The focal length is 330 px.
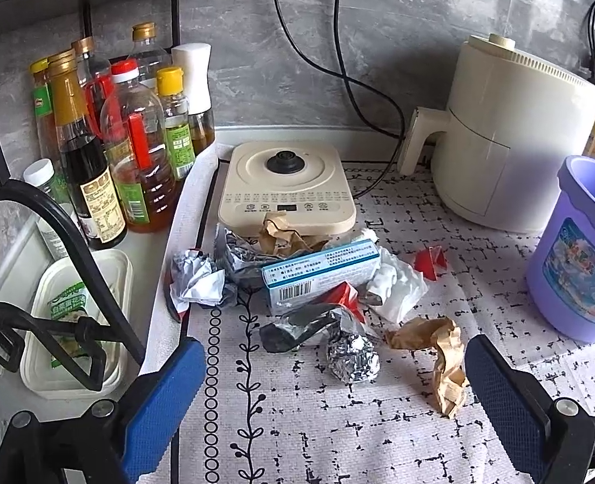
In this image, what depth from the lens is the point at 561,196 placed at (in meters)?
0.277

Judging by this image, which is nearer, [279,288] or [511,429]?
[511,429]

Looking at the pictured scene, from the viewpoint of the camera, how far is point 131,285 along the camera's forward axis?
0.333m

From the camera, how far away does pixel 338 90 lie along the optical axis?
1.661ft

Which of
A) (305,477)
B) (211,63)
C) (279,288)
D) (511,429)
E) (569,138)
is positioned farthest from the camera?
(211,63)

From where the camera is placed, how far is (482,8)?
393mm

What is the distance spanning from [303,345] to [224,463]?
13.0cm

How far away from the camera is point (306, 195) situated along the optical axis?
0.431 meters

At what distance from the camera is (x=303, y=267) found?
284 mm

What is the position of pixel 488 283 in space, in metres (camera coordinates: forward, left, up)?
(0.354, -0.230, -0.050)

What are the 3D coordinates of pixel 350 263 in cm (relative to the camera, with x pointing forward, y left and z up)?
(28.7, -4.6, -1.8)

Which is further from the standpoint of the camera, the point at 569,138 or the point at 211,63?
the point at 211,63

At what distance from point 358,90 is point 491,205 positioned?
28.3cm

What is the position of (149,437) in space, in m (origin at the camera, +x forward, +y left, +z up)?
(0.073, 0.042, -0.052)

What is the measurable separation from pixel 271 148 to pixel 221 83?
141mm

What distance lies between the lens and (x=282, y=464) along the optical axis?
0.215 meters

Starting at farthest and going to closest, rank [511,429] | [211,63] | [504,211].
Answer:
[211,63]
[504,211]
[511,429]

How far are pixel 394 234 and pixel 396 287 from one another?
110 mm

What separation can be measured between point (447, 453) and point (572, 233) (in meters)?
0.244

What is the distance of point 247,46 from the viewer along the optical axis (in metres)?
0.450

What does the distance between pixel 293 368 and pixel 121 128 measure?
1.013ft

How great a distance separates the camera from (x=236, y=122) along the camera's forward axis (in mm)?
537

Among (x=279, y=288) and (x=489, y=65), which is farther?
(x=489, y=65)
